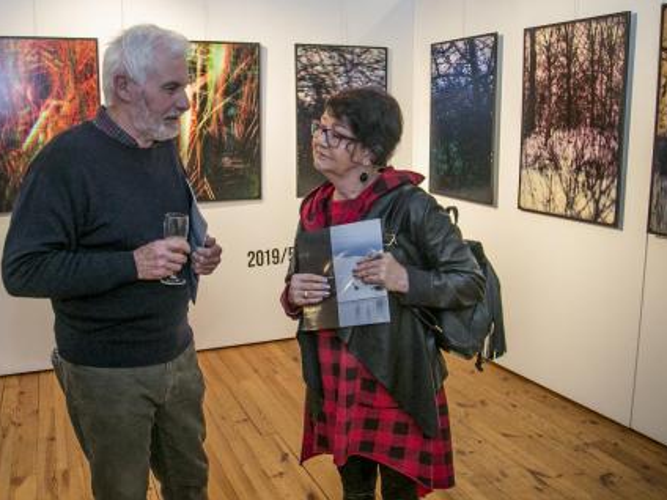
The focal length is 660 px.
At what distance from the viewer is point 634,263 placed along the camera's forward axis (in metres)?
3.62

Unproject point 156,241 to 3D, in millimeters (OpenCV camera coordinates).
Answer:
(-494, -24, 1802)

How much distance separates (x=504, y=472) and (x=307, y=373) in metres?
1.67

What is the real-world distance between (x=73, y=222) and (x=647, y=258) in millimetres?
2941

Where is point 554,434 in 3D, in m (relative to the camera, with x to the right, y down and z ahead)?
(1.21, 1.01, 3.70)

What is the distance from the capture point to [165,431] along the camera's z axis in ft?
6.86

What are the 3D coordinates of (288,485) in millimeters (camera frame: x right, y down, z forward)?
(-217, 1127, 3159)

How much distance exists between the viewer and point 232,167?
4.86 metres

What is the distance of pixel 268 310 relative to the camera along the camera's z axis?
204 inches

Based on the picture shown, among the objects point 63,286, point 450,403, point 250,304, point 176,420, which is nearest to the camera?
point 63,286

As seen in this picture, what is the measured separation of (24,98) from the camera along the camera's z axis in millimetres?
4178

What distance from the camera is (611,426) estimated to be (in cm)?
380

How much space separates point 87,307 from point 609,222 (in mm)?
2919

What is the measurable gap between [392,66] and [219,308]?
7.77ft

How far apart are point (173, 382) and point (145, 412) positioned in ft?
0.40

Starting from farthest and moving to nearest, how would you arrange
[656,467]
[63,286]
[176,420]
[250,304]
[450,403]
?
1. [250,304]
2. [450,403]
3. [656,467]
4. [176,420]
5. [63,286]

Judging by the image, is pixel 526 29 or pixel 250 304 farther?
pixel 250 304

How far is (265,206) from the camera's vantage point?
504 centimetres

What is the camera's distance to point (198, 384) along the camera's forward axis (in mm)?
2158

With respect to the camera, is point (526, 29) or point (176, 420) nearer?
point (176, 420)

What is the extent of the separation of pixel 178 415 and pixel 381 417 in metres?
0.65

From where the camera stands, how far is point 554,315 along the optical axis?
164 inches
